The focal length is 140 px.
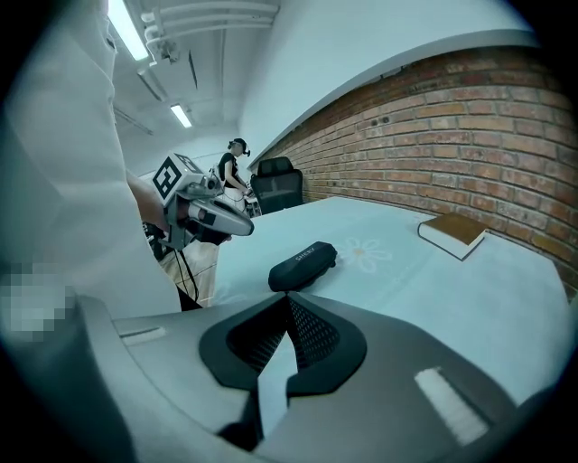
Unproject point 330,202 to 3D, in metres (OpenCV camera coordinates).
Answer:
(0.247, -0.159, 0.819)

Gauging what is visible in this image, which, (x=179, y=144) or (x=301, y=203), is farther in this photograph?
(x=179, y=144)

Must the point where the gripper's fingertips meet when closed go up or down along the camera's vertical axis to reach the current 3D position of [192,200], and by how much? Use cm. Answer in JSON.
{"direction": "up", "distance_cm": 9.6}

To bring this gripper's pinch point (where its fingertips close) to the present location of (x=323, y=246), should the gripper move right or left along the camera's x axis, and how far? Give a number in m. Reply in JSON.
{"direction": "right", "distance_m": 0.078}

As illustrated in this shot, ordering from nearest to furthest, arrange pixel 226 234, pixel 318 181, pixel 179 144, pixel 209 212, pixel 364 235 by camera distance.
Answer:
1. pixel 209 212
2. pixel 226 234
3. pixel 364 235
4. pixel 318 181
5. pixel 179 144

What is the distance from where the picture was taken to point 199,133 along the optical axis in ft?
10.413

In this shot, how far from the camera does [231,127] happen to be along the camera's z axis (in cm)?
352.2

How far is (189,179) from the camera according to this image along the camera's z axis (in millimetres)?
183

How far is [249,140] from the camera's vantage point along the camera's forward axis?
258.5cm

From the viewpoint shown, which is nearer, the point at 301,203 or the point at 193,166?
the point at 193,166

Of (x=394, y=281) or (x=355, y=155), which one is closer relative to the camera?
(x=394, y=281)

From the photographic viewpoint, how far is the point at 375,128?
1.846 ft

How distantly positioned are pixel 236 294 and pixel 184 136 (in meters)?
5.005

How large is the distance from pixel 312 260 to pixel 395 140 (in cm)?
71.7

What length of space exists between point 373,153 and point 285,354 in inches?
35.11

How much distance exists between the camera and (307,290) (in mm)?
246

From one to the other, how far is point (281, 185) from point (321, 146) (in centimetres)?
50.5

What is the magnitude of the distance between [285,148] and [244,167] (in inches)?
91.74

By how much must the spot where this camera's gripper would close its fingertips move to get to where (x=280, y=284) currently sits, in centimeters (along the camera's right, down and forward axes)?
(-1.0, 4.5, 11.9)

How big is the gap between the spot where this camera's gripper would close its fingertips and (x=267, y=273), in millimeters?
214

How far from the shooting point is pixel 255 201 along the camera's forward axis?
148.2 centimetres

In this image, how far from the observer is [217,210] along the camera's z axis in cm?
20.1

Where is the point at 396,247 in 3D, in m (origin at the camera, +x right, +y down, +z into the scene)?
(0.282, 0.052, 0.309)

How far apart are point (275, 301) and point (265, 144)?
217.9 centimetres

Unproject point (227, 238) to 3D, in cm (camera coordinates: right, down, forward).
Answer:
(-11.9, 2.0, 24.4)

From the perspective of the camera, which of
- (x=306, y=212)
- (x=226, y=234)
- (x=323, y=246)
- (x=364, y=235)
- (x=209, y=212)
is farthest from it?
(x=306, y=212)

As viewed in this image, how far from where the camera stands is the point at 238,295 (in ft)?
0.833
